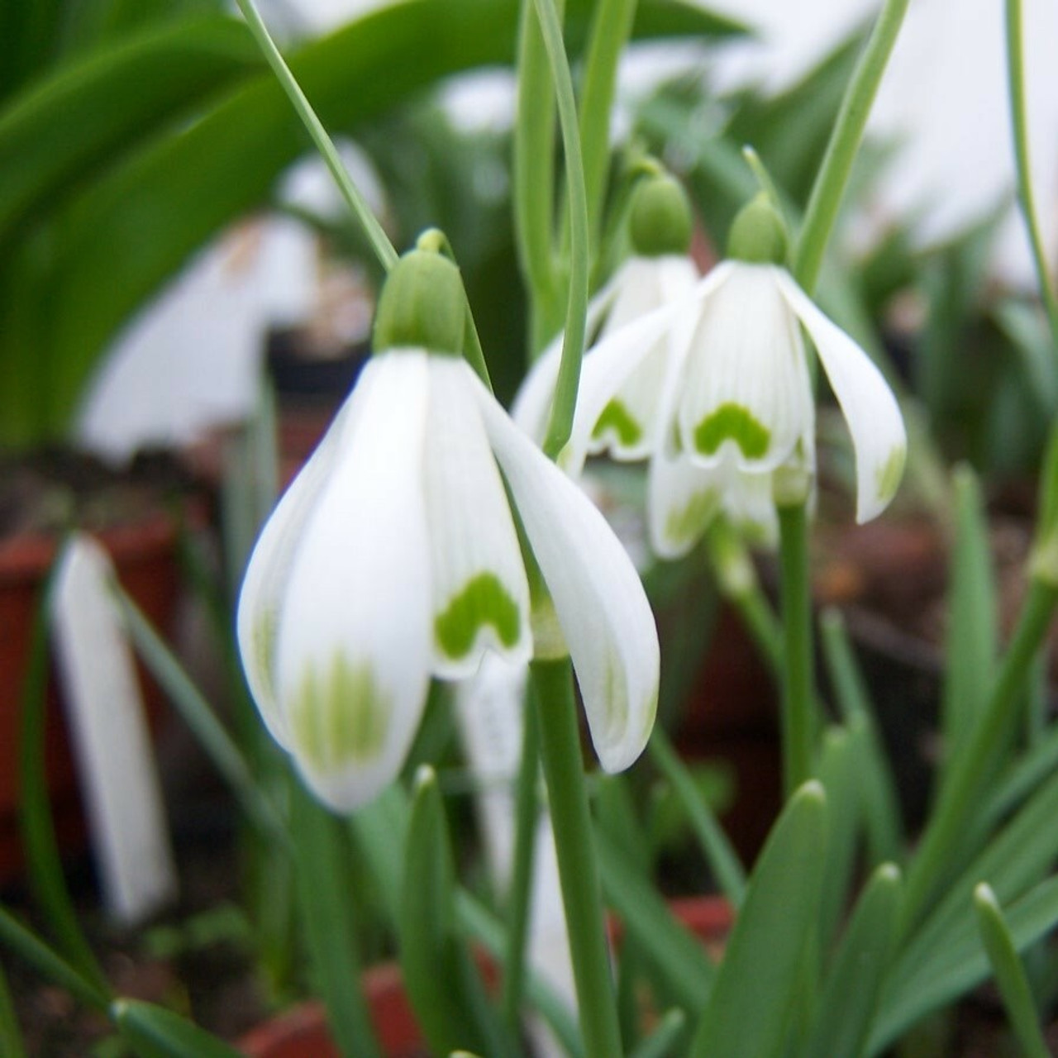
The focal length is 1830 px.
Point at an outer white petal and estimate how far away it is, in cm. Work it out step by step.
Position in the image: (363, 599)
Endpoints: (337, 808), (392, 351)
Span in the image = √((392 - 337)² + (808 - 351)²) = 460 px
Actual span ≈ 2.6 cm
Distance from the camera = focal length · actual span / span in the image = 1830 · 2.6 / 460 = 10.3 cm
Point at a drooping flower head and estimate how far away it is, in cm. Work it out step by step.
Position in the image: (433, 562)
Endpoints: (369, 799), (437, 253)
Span in the image = √((437 - 369)² + (799 - 253)²) = 550 px
Actual span ≈ 3.3 cm
Distance from the camera = focal length · actual span / span in the image = 1830 · 3.3 / 550 = 11.0 cm
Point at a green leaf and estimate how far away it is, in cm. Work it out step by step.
Position in the image: (969, 615)
Endpoints: (952, 755), (971, 471)
Span in the image = √((971 - 952)² + (755 - 471)²) = 285 px
Actual span ≈ 2.8 cm
Distance from the camera = focal length · actual span / span in the image = 1830 · 2.8 / 285 = 18.0 cm
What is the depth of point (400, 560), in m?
0.104
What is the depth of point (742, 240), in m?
0.133
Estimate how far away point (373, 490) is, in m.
0.105
